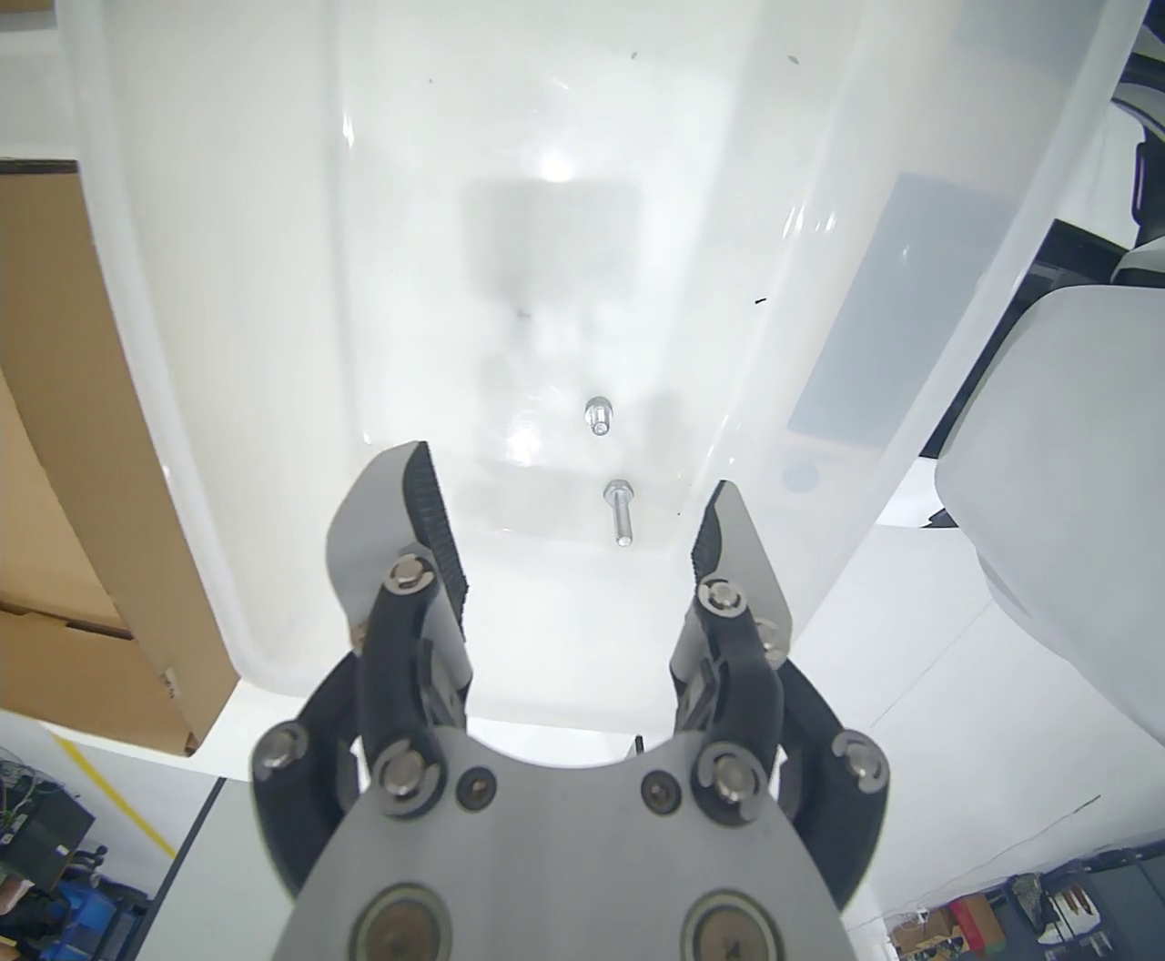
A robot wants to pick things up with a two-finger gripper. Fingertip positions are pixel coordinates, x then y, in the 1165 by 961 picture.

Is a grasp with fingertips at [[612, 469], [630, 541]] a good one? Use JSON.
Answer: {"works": true}

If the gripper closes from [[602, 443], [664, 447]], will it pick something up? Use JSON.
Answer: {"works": false, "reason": "misses"}

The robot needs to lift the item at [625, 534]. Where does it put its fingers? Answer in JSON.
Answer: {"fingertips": [[590, 504], [647, 505]]}

